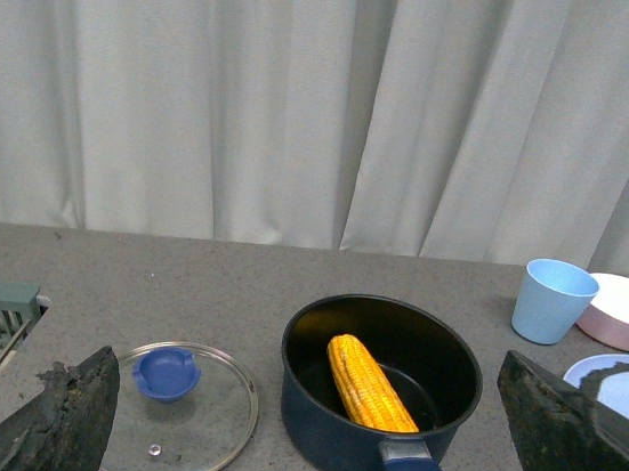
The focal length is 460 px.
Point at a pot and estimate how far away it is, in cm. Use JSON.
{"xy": [432, 370], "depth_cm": 45.0}
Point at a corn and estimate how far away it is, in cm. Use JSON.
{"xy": [373, 405], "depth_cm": 38.2}
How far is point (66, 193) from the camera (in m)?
0.708
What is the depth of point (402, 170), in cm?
63.4
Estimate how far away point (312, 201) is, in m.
0.666
